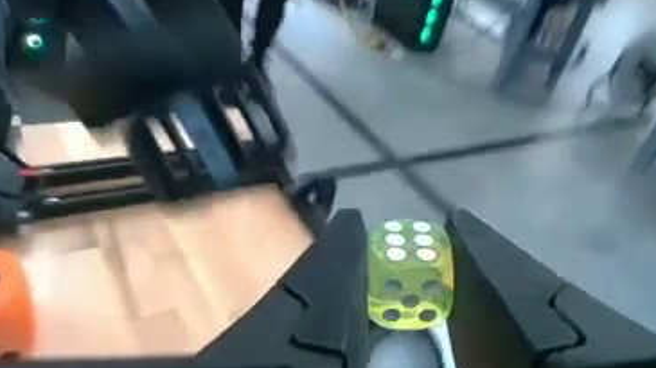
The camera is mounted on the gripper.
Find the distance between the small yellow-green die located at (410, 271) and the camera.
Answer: Estimated at 9.7 cm.
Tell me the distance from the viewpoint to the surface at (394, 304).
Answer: Somewhere near 9.9 cm.
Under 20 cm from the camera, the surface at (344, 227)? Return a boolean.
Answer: True
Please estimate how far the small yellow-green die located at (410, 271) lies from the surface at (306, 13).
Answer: roughly 425.8 cm
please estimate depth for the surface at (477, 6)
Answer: Roughly 413.9 cm from the viewpoint.
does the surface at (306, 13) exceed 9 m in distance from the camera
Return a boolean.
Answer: False
